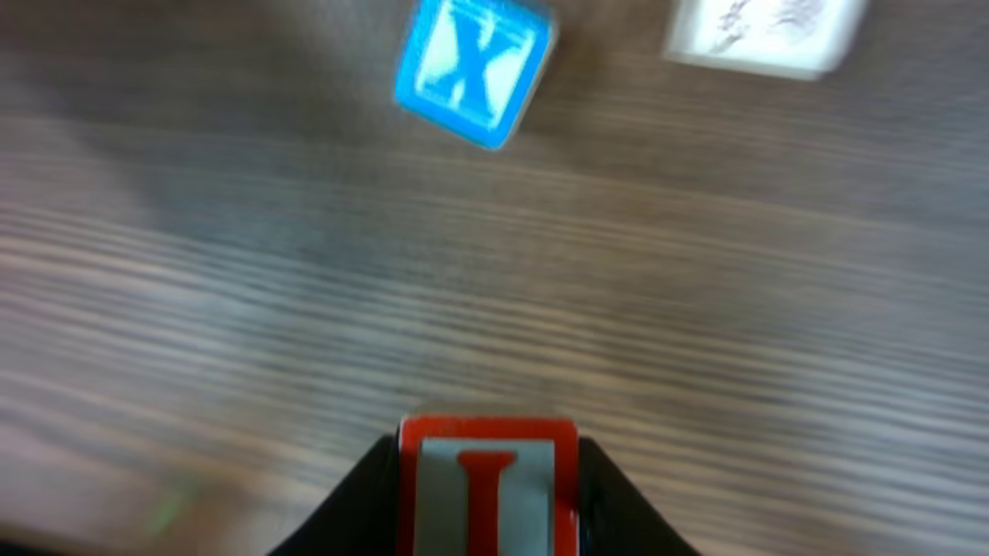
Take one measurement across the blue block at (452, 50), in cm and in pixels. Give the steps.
Physical span ≈ 2.9 cm
Opposite edges: (408, 31), (533, 87)
Apparent span = √((533 − 408)² + (87 − 31)²) = 137 px
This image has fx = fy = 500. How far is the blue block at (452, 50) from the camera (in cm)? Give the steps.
Distance = focal length × physical span ÷ apparent span = 500 × 2.9 ÷ 137 = 10.6 cm
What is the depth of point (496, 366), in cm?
17.9
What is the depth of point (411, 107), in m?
0.114
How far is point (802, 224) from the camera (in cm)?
13.9
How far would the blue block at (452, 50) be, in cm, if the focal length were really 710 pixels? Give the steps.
Distance = focal length × physical span ÷ apparent span = 710 × 2.9 ÷ 137 = 15.0 cm
